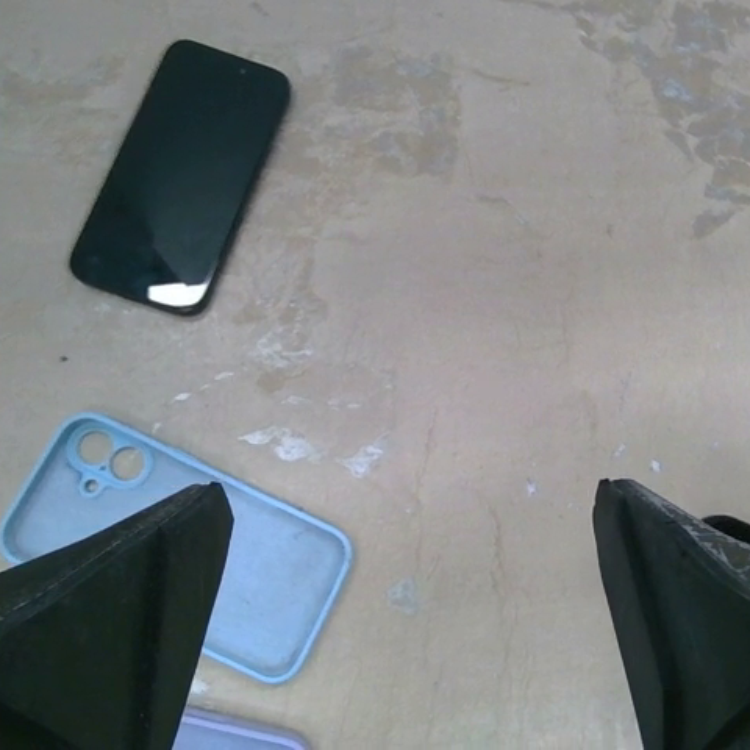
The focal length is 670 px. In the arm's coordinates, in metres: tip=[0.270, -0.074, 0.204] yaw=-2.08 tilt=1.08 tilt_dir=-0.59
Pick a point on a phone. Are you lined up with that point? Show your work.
Phone: at (178, 186)
Where the gripper would land if lowered vertically: (372, 523)
Error right in the image ≈ -0.106 m
Error up in the image ≈ 0.169 m
Image right, in the arm's axes = (cos(yaw), sin(yaw)) = (cos(-2.08), sin(-2.08)) = (-0.487, -0.873)
Image up, in the arm's axes = (-sin(yaw), cos(yaw)) = (0.873, -0.487)
Move = error right × image right + error up × image up = -0.106 × (-0.487, -0.873) + 0.169 × (0.873, -0.487) = (0.199, 0.010) m
New position = tip + move = (0.270, -0.074) + (0.199, 0.010) = (0.469, -0.064) m
Distance to move = √(0.199² + 0.010²) = 0.199 m
Lined up (within 0.02 m)? 0.199 ≥ 0.02, so no
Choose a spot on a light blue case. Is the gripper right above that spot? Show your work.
Light blue case: at (289, 553)
Where the gripper would land if lowered vertically: (372, 523)
Error right in the image ≈ -0.040 m
Error up in the image ≈ -0.015 m
Image right, in the arm's axes = (cos(yaw), sin(yaw)) = (cos(-2.08), sin(-2.08)) = (-0.487, -0.873)
Image up, in the arm's axes = (-sin(yaw), cos(yaw)) = (0.873, -0.487)
Move = error right × image right + error up × image up = -0.040 × (-0.487, -0.873) + (-0.015) × (0.873, -0.487) = (0.006, 0.042) m
New position = tip + move = (0.270, -0.074) + (0.006, 0.042) = (0.276, -0.032) m
Distance to move = √(0.006² + 0.042²) = 0.042 m
Lined up (within 0.02 m)? 0.042 ≥ 0.02, so no
